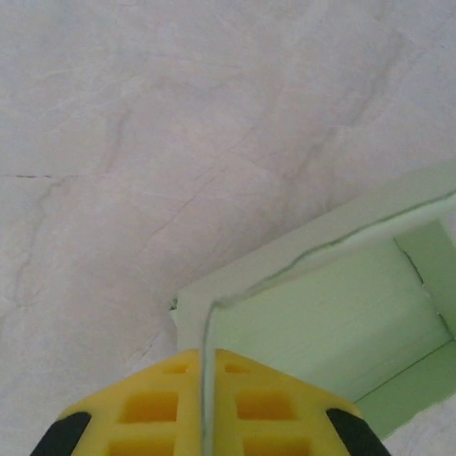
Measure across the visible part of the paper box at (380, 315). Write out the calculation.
Physical size ≈ 12.2 cm
Edge pixels: (328, 213), (428, 406)
Apparent size = √((428 − 328)² + (406 − 213)²) = 217 px
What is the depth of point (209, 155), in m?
0.23
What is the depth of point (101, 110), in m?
0.21
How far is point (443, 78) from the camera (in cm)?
28.5
